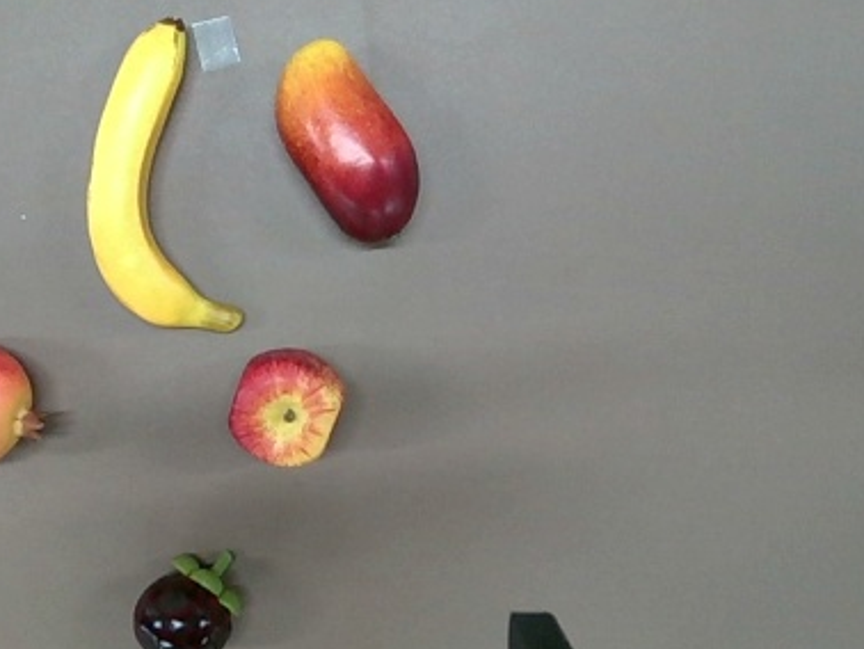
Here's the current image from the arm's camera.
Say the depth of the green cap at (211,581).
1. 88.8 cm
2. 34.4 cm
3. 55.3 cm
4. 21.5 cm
3
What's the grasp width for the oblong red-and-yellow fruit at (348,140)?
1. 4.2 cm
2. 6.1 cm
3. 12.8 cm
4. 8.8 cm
2
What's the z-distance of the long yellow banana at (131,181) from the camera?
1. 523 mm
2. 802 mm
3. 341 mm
1
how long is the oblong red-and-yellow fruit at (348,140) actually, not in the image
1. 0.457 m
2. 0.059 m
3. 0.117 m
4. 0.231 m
3
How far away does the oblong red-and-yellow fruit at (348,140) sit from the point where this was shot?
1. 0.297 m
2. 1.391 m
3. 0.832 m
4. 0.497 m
4
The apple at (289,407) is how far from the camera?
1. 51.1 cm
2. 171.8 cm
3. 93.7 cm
1
